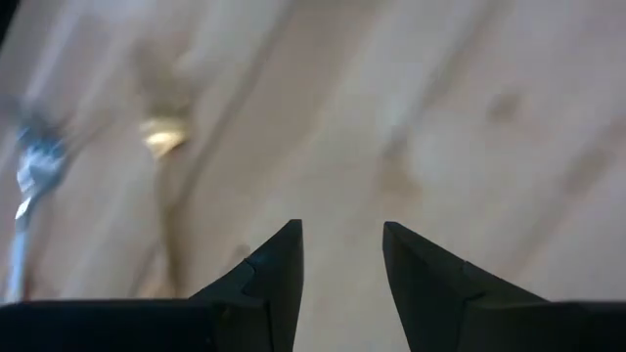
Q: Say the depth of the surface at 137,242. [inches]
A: Around 8.4 in
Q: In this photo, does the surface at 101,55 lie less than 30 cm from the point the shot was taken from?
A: Yes
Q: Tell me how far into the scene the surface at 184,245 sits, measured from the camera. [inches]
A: Around 8.4 in
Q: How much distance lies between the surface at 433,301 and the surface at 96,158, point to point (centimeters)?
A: Around 21.9 cm
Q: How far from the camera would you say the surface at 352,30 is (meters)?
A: Around 0.188 m
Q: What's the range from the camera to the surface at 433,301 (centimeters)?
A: Around 7.0 cm
